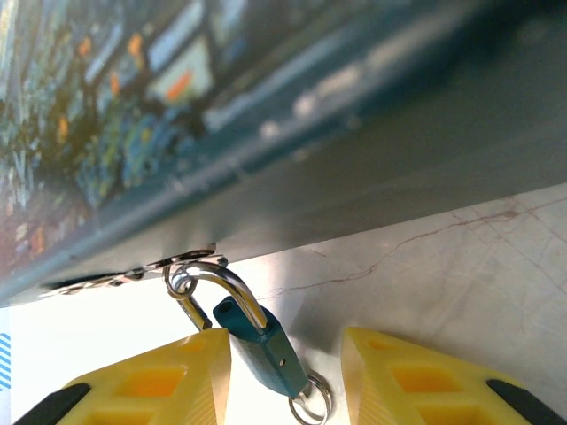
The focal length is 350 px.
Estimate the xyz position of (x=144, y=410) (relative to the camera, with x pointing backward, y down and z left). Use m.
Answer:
(-0.058, 0.033, 0.023)

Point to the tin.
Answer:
[265, 115]

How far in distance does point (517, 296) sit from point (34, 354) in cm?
48.7

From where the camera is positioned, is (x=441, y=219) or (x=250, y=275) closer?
(x=441, y=219)

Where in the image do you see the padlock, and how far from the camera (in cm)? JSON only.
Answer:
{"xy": [264, 347], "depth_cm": 9.1}

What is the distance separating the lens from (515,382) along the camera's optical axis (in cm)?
6.2

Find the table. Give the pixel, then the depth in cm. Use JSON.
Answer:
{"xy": [462, 265], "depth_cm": 8.0}

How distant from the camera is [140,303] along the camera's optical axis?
0.199m

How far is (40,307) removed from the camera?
377 millimetres

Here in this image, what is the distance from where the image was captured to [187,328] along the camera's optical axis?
0.163m

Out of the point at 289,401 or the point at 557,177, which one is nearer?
the point at 557,177

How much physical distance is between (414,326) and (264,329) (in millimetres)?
38

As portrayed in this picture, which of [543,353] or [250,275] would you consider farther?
[250,275]

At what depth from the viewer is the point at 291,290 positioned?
11.7 centimetres

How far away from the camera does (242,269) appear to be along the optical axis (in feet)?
0.442

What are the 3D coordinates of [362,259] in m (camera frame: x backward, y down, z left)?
(-0.098, 0.013, -0.023)

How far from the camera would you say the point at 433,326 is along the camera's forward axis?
8.4 centimetres

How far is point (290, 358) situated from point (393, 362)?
36 mm

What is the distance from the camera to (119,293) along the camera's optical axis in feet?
0.725
